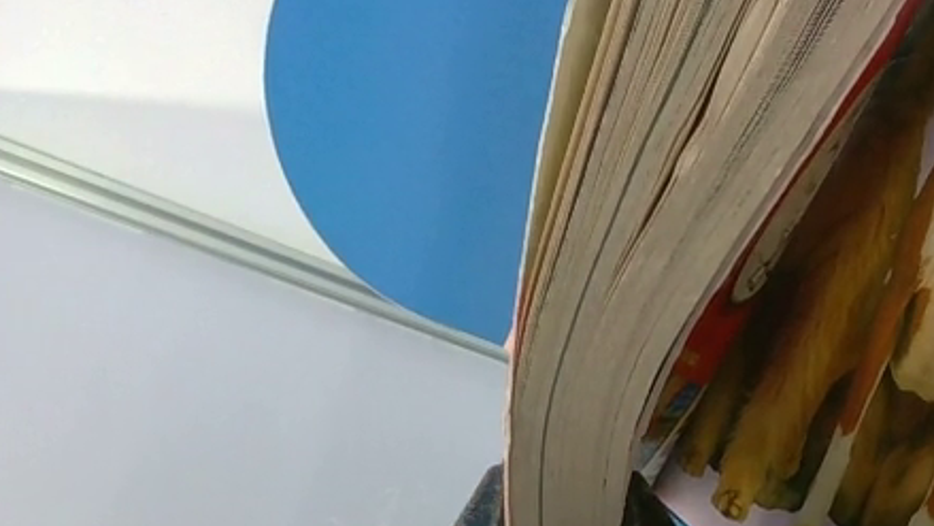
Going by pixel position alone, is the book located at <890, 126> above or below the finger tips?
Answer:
above
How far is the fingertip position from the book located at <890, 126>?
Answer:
0.092m
